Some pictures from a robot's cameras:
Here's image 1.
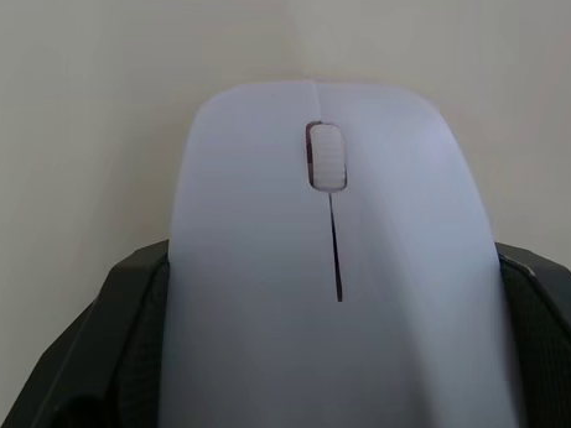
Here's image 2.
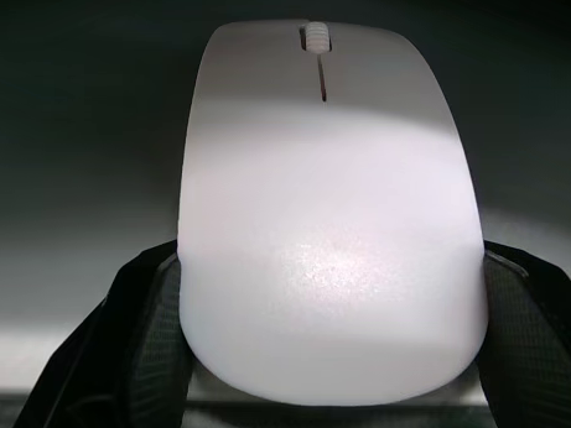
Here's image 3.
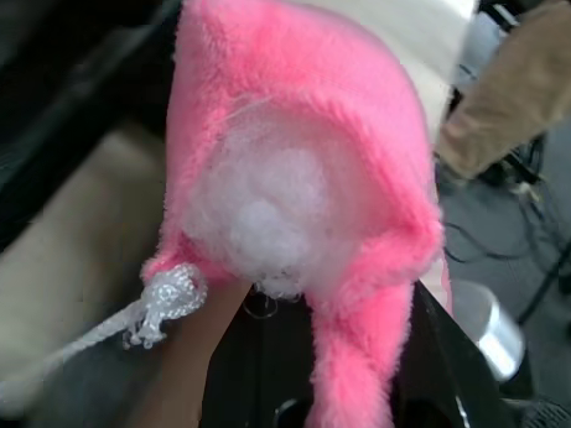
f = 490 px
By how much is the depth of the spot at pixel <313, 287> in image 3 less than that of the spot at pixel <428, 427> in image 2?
1.1 in

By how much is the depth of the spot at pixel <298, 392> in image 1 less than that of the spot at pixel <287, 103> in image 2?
0.9 in

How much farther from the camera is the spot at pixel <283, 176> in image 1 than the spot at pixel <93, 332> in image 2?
1.0 in

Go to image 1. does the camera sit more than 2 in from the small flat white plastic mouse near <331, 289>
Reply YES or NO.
YES

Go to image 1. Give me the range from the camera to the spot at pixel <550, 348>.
about 2.7 in

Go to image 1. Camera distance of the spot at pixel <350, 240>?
about 3.3 in

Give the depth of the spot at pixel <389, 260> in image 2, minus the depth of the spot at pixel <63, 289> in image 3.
-1.1 in

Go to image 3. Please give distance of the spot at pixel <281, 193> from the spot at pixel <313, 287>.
about 0.5 in

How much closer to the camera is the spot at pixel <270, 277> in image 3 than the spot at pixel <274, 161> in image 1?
1.0 in

